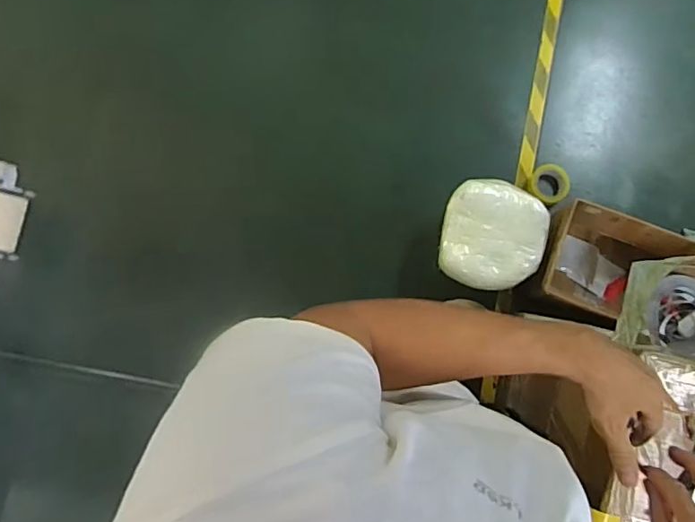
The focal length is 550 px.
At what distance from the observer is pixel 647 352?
0.655 m

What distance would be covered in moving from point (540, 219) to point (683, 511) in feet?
3.030

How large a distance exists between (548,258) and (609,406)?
0.898m

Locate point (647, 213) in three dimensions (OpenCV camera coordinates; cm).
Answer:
(87.0, -13.5, 147.5)

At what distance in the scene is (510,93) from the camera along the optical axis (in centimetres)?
156.1

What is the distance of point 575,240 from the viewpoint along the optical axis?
4.875ft

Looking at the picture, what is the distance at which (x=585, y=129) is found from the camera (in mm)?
1540

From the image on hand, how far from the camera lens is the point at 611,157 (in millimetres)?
1507

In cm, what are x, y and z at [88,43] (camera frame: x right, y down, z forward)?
(-85.4, -74.2, 203.5)

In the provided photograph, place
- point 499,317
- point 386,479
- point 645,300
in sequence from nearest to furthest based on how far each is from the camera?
point 386,479, point 499,317, point 645,300

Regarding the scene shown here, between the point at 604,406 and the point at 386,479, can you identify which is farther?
the point at 604,406

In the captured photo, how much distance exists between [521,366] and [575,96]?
1.324 metres

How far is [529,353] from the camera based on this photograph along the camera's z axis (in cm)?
49.3

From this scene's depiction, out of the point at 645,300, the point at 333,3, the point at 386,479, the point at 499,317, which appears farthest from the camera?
the point at 333,3

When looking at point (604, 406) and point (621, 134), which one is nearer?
point (604, 406)

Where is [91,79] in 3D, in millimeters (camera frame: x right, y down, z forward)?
(-852, -628, 2060)

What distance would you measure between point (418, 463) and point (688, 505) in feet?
1.225

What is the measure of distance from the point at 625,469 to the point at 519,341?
0.179 m

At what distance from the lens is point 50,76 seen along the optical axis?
2.063 metres

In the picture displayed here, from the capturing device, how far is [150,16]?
6.527 ft

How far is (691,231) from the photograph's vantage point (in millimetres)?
1446

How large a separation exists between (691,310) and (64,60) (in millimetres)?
2085
